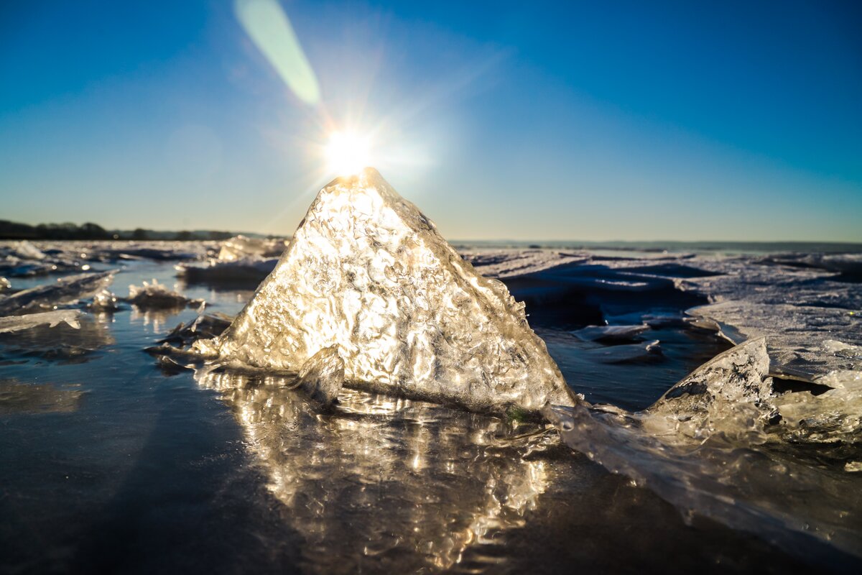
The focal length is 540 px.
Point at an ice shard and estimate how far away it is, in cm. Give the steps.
Position in the image: (391, 310)
Opposite edges: (275, 269), (572, 393)
Apparent size = sqrt((572 - 275)^2 + (393 - 269)^2) = 322 px
Actual size ≈ 30.0 cm
Distance from the camera = focal length * actual size / apparent size = 540 * 30.0 / 322 = 50.3 cm
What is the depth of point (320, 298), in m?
0.534
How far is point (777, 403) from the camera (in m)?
0.415
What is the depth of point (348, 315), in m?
0.516
